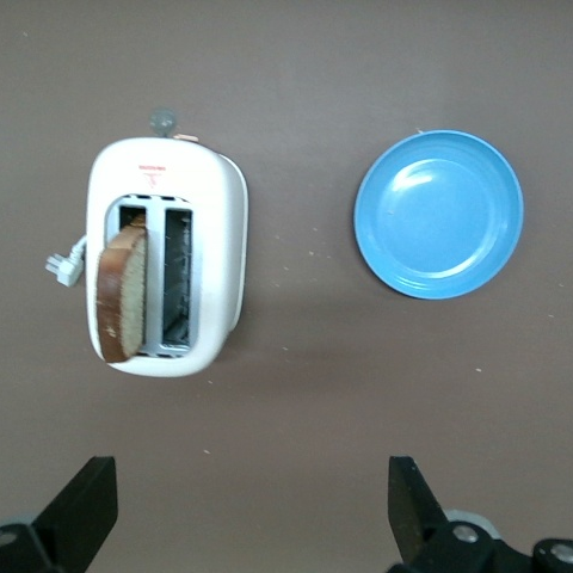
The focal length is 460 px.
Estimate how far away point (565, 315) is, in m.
0.59
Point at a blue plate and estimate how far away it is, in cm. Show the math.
Position in the image: (439, 202)
Opposite edges: (355, 214), (522, 214)
Apparent size = 522 − 355 = 167 px
Physical size ≈ 19.8 cm
Depth = focal length × physical size / apparent size = 460 × 19.8 / 167 = 54.5 cm
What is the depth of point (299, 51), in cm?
53.7
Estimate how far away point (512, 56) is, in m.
0.54
